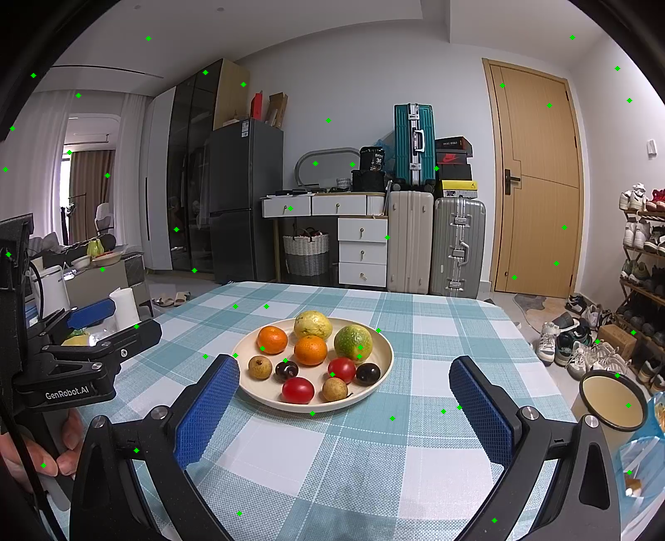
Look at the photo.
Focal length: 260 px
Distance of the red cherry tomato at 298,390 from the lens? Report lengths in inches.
9.1 inches.
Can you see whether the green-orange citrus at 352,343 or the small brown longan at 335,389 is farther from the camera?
The green-orange citrus.
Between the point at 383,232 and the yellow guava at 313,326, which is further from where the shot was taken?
The point at 383,232.
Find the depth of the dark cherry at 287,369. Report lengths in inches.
10.6 inches.
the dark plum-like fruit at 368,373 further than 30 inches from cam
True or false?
False.
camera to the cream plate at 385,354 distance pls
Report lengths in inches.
12.1 inches.
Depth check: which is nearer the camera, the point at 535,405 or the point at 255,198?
The point at 535,405.
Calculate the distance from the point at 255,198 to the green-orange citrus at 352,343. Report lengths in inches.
75.7 inches.
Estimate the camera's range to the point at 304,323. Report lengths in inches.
13.2 inches.
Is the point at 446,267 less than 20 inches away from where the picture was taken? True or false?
False.
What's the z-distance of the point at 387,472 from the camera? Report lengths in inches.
6.4 inches.
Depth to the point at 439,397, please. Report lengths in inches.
9.7 inches.
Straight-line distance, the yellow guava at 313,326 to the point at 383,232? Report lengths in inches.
56.0 inches.
